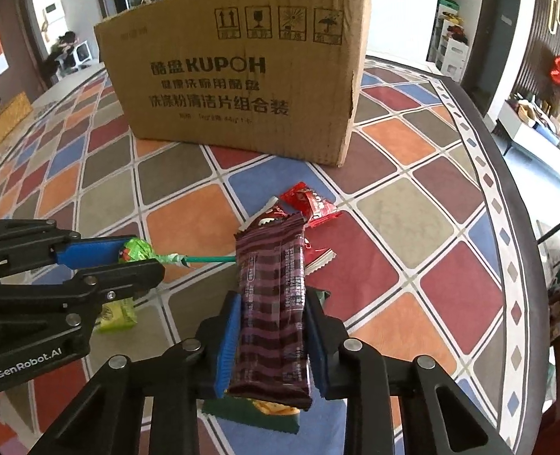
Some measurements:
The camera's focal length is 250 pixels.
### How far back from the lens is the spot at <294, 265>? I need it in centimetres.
Close to 11.4 centimetres.

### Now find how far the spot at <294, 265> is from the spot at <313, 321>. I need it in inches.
1.2 inches

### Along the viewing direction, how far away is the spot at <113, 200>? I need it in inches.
It's about 7.7 inches away.

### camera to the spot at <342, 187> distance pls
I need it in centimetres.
Approximately 19.6 centimetres.

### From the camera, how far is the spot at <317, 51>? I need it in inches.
Estimated at 4.9 inches.

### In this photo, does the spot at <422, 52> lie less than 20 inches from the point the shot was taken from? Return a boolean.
False

